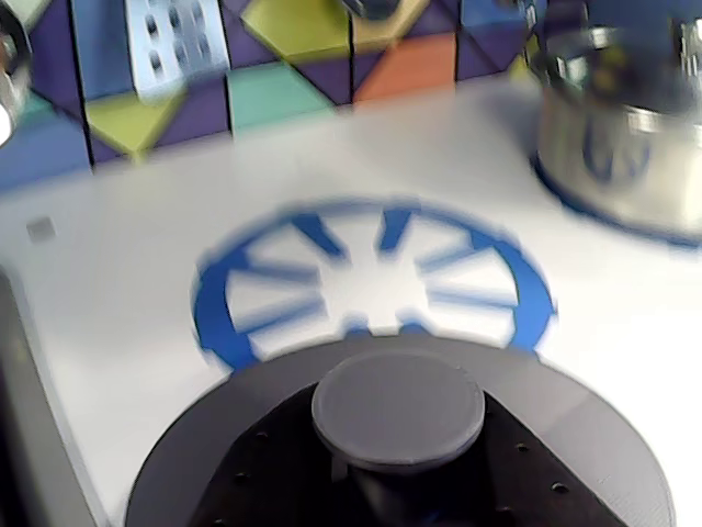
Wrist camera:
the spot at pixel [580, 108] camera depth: 22 centimetres
